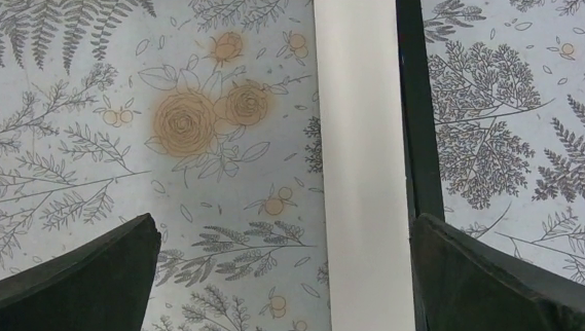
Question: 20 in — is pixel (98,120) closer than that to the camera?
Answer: Yes

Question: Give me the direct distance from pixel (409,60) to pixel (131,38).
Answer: Roughly 7.0 in in a straight line.

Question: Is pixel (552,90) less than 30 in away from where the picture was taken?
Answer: Yes

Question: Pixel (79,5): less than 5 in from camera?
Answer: No

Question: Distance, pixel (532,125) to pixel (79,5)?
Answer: Best guess: 11.9 in.

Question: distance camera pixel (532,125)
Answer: Looks like 11.3 in.

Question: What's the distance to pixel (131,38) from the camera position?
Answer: About 11.3 in.

